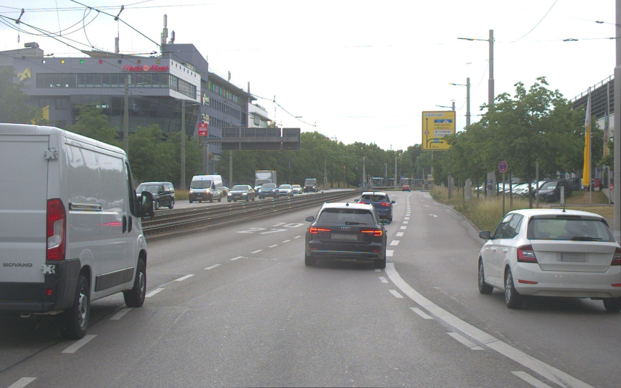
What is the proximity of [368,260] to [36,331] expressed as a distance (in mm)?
13128

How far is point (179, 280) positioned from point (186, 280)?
17 centimetres

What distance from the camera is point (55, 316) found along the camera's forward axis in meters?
10.3

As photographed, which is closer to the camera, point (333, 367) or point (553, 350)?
point (333, 367)

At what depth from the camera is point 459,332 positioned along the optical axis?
1349 centimetres

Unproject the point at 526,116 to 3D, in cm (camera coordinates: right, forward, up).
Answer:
(835, 4246, 282)

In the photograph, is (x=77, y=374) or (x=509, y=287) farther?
(x=509, y=287)

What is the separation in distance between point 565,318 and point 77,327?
7.49m

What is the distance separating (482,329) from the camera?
45.7ft

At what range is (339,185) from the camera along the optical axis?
23035 mm

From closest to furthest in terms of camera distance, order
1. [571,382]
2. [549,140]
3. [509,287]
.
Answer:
[571,382] < [509,287] < [549,140]

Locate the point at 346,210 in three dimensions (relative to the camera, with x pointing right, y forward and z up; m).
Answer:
(0.80, 23.20, -0.43)

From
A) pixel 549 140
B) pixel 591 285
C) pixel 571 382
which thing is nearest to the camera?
pixel 571 382

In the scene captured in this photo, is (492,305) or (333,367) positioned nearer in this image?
(333,367)

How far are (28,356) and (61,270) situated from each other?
41.0 inches

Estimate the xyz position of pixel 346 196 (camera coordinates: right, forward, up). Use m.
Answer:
(0.80, 23.14, -0.12)

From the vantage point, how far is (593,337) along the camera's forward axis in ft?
45.4

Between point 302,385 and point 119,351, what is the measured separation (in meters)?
2.59

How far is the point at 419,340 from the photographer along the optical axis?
41.9 ft

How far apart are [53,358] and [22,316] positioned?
28.4 inches

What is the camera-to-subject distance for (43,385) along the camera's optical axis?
933cm

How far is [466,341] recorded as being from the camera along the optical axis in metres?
12.8

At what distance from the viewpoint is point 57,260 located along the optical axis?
10287mm
